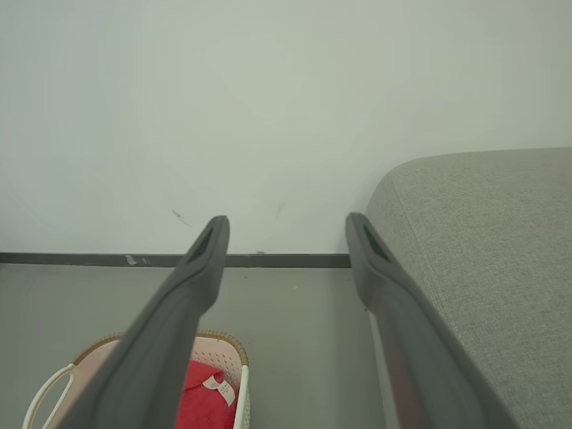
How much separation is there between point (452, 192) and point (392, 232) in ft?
0.274

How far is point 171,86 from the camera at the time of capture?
51.7 cm

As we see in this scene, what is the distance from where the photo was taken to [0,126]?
609 millimetres

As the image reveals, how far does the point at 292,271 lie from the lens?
72.7 cm

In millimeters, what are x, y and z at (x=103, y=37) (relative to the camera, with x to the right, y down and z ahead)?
(-313, -305, 481)

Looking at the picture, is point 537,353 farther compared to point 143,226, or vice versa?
point 143,226

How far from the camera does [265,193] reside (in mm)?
623

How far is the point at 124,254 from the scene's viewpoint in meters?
0.792

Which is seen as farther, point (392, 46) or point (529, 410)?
point (392, 46)

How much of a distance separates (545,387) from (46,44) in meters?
0.795

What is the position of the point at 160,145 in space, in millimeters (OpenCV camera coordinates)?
(-254, -142, 589)

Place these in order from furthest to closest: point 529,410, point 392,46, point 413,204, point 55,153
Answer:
point 55,153 → point 392,46 → point 413,204 → point 529,410

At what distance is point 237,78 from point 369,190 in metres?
0.323

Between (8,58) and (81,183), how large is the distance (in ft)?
0.913

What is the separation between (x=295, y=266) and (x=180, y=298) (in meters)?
0.671

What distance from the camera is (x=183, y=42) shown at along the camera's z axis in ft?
1.548

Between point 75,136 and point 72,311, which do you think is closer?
point 75,136

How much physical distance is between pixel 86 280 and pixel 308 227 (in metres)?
0.635

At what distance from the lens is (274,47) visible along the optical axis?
0.462 m

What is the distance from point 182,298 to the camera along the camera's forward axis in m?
0.070

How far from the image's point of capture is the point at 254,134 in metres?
0.551

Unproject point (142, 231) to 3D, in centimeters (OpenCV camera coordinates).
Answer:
(-36.5, 4.3, 73.6)

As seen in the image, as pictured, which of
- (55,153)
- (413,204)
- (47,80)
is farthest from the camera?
(55,153)
